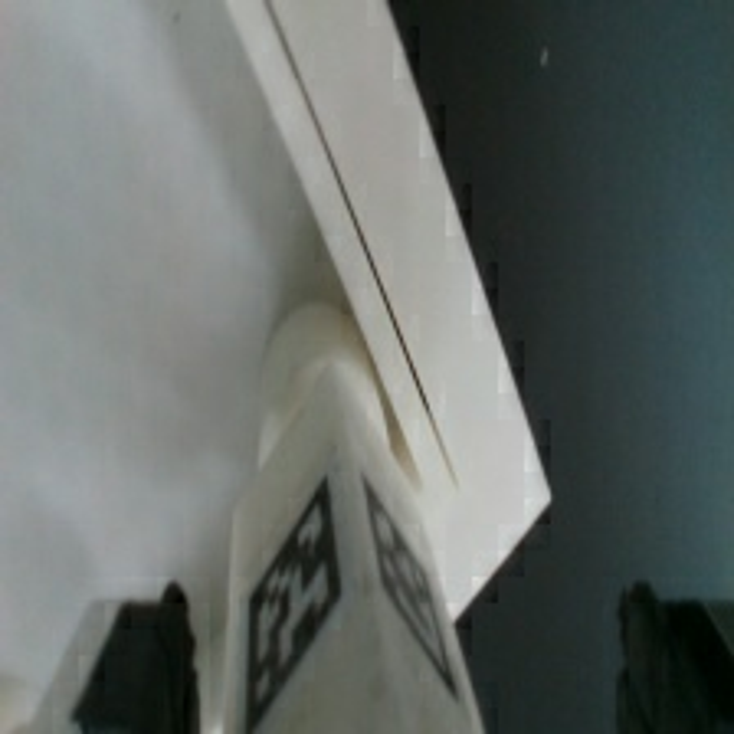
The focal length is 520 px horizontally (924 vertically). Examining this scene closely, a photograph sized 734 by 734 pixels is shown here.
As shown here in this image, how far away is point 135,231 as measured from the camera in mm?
137

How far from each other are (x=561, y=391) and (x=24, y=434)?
162 millimetres

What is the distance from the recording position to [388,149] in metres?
0.117

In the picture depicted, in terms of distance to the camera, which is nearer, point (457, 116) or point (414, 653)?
point (414, 653)

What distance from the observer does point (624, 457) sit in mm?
182

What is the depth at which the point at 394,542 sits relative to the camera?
0.092 m

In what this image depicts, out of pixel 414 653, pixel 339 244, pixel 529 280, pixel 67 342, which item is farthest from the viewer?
pixel 529 280

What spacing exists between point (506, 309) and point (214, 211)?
8.9 cm

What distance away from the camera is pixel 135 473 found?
15.1 centimetres

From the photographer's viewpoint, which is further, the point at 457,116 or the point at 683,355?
the point at 683,355

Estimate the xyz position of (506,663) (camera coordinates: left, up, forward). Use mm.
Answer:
(-50, -63, 193)

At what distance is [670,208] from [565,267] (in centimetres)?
3.6

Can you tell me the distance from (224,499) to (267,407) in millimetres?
34

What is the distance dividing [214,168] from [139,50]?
0.023m

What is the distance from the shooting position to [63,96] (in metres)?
0.128

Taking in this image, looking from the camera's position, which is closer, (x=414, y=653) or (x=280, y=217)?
(x=414, y=653)

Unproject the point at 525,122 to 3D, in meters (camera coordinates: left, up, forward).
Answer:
(-0.045, 0.039, 0.152)

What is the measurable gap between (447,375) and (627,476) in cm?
9.1

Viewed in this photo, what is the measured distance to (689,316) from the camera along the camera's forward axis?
0.175 m

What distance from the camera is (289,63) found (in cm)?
11.0

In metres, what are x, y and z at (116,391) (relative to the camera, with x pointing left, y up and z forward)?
(0.072, -0.005, 0.145)

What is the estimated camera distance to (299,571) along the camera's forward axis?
0.277ft

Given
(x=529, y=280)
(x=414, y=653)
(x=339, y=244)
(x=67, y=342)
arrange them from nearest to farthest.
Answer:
1. (x=414, y=653)
2. (x=339, y=244)
3. (x=67, y=342)
4. (x=529, y=280)
